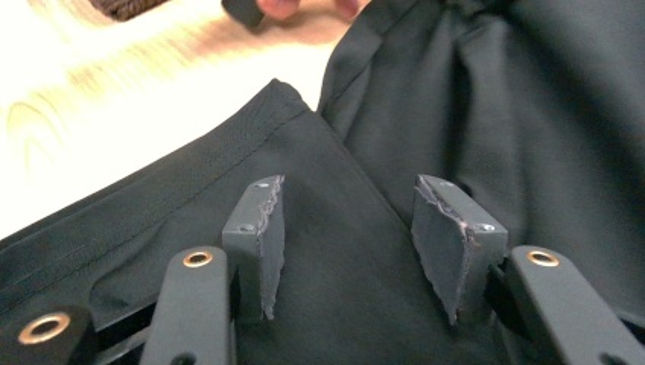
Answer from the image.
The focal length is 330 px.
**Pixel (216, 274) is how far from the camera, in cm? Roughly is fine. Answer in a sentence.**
Pixel (216, 274) has a depth from the camera of 6 cm.

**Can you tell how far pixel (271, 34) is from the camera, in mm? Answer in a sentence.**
The camera sees pixel (271, 34) at a depth of 206 mm.

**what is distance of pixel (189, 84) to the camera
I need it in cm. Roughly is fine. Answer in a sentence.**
Pixel (189, 84) lies at roughly 19 cm from the camera.

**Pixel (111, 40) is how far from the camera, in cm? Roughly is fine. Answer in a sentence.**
From the lens, pixel (111, 40) is about 23 cm away.

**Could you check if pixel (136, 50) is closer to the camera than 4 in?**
No.

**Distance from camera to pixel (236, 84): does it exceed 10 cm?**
Yes.

